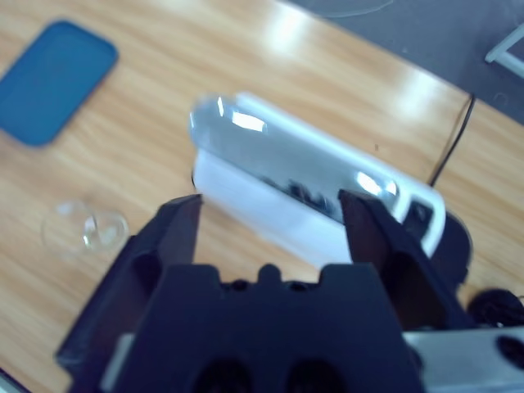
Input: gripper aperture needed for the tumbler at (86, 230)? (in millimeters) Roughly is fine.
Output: 83 millimeters
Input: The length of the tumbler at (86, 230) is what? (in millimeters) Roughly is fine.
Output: 139 millimeters
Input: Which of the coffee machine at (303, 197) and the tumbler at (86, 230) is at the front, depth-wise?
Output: the coffee machine
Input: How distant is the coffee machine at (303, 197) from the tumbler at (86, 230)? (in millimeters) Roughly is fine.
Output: 379 millimeters
